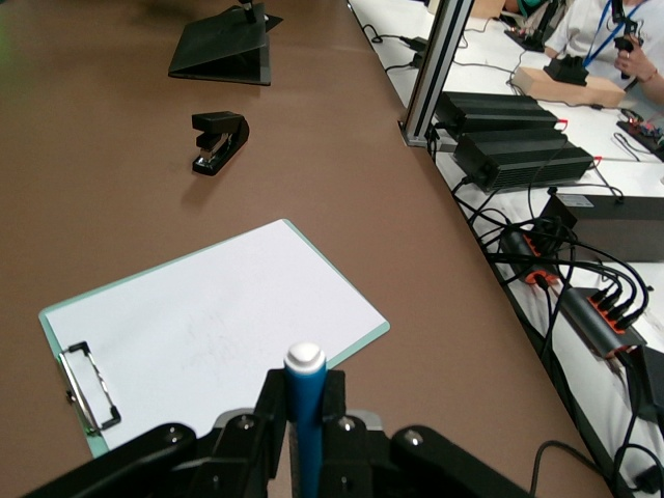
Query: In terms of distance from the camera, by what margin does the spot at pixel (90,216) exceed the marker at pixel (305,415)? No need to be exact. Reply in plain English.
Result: The gap is 15 inches.
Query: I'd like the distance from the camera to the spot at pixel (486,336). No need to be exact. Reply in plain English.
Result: It's about 19 inches away.
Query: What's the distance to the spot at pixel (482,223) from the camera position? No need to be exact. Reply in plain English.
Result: Depth: 26 inches.
